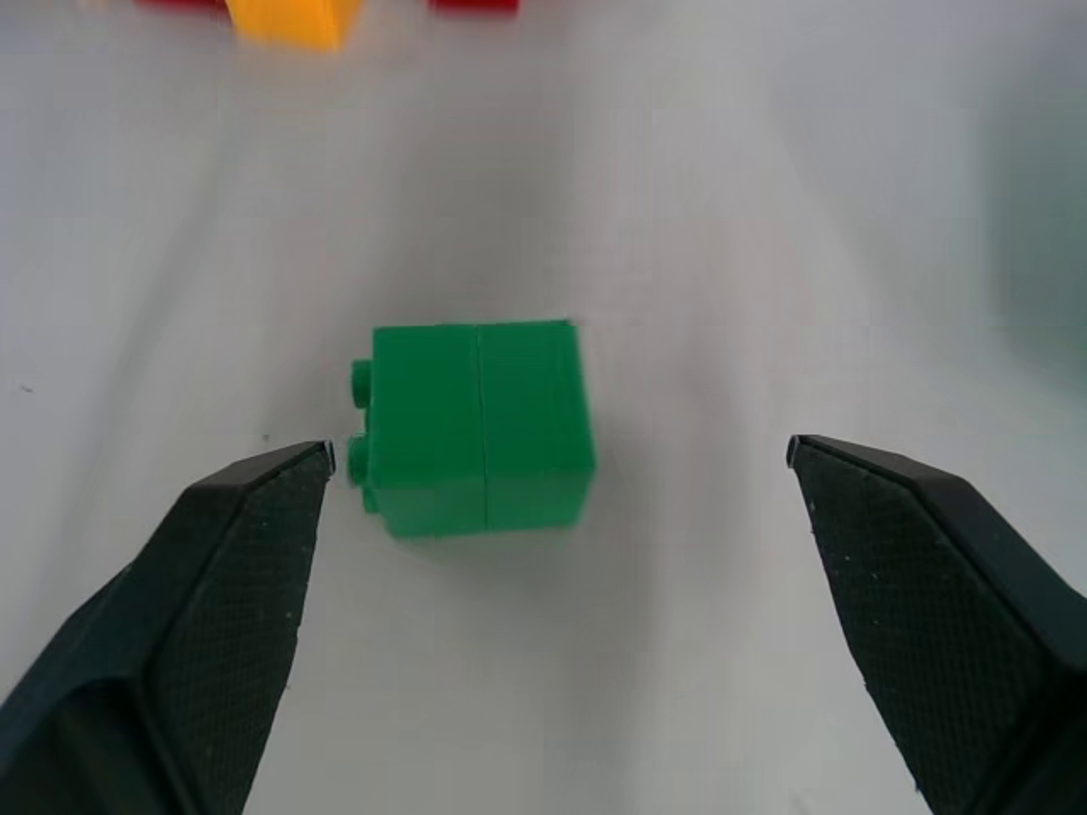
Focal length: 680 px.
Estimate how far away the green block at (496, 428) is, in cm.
11.3
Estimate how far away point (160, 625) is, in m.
0.058
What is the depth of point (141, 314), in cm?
15.6
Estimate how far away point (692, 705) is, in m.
0.125
